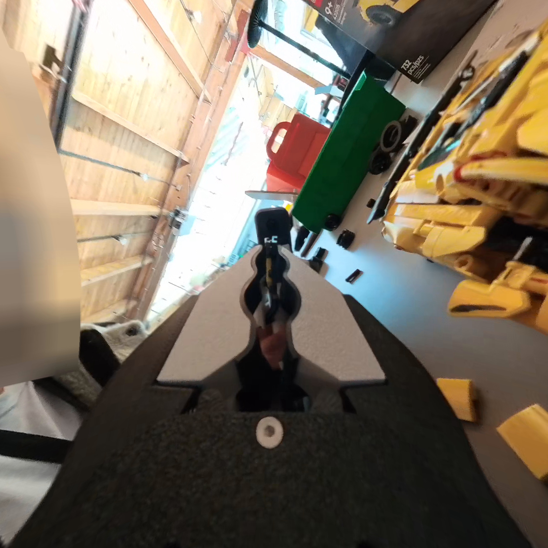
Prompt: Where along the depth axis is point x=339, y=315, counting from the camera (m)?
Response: 0.085 m.

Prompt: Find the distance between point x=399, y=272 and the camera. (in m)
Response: 0.202 m.

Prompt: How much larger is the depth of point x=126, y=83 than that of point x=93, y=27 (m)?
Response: 0.652 m.

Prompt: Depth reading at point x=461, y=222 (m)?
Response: 0.092 m.

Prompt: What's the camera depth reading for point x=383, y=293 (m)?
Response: 0.209 m.

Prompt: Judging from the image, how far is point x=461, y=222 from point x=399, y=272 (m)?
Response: 0.118 m.

